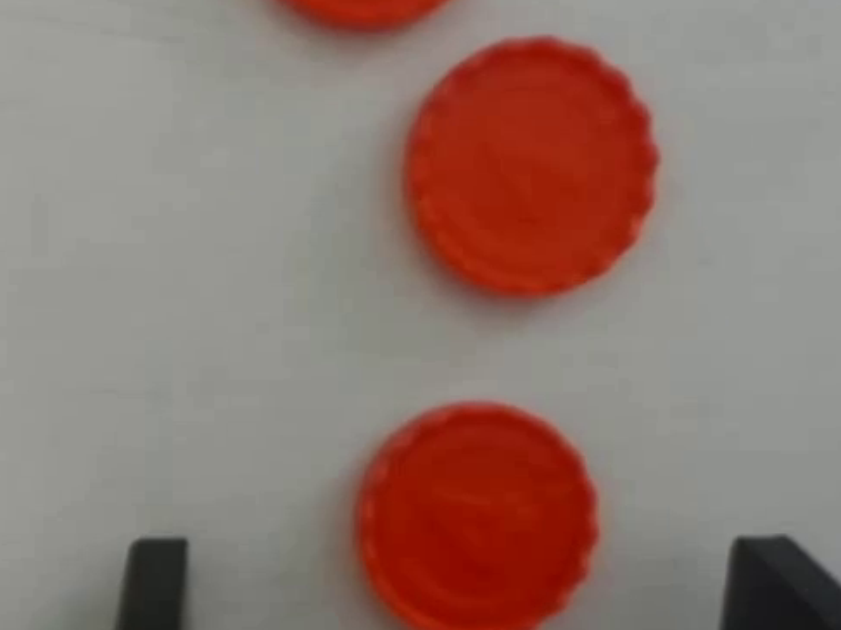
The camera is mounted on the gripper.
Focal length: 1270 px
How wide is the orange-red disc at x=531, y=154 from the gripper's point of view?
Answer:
About 32 mm.
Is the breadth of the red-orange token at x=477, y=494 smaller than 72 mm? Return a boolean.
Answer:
True
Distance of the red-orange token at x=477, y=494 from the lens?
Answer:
About 164 mm.
